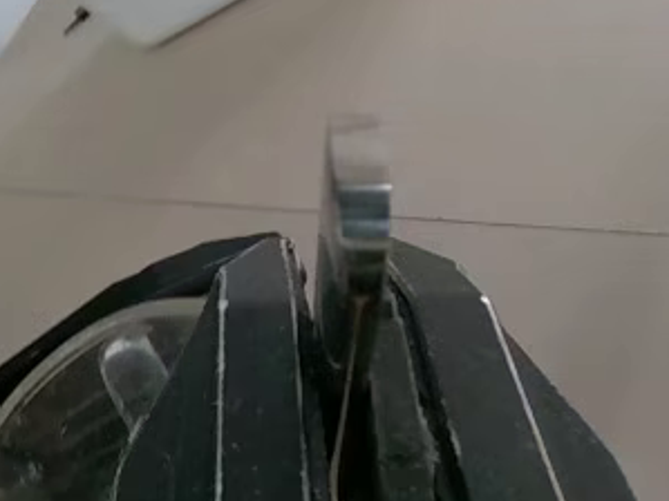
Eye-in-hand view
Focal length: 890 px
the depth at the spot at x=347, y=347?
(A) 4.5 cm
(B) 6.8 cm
(B) 6.8 cm
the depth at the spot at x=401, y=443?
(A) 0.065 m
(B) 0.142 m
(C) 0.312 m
(A) 0.065 m
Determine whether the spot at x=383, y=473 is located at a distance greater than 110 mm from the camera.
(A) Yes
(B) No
(B) No
